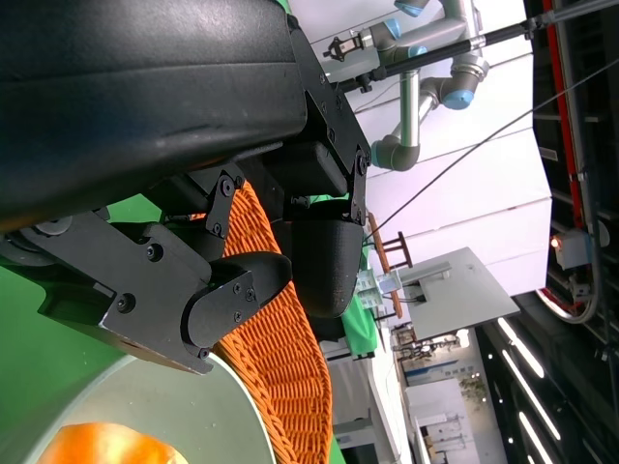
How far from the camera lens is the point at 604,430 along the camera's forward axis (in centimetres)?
433.4

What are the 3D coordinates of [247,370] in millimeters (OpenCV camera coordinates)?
(-48, 96, 264)

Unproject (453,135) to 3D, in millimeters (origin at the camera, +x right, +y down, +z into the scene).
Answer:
(704, -497, 1934)

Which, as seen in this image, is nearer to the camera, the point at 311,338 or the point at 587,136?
the point at 311,338

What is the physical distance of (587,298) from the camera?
419.5cm

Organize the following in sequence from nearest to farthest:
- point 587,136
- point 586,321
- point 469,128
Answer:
point 469,128 < point 587,136 < point 586,321

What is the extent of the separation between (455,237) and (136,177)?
7.091 feet

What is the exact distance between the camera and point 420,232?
206.9 cm

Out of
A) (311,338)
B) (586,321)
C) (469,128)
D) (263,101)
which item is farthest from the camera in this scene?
(586,321)

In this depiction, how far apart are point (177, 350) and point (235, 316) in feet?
0.073

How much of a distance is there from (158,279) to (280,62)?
67 mm

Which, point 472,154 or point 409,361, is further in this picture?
point 409,361

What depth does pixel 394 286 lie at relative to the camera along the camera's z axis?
39.85 inches

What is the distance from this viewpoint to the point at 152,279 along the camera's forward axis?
0.099 metres

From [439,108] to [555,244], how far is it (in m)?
3.002

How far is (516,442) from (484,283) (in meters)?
4.907

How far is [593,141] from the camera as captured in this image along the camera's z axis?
354.3 cm

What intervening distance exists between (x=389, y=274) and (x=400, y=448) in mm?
665

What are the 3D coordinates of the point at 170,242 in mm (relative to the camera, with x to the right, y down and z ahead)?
(-40, 3, 104)

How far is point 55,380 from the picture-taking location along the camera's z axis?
0.226 m

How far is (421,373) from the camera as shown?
199.80 inches

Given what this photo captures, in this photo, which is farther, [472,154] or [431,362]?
[431,362]

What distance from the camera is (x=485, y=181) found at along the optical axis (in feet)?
6.443
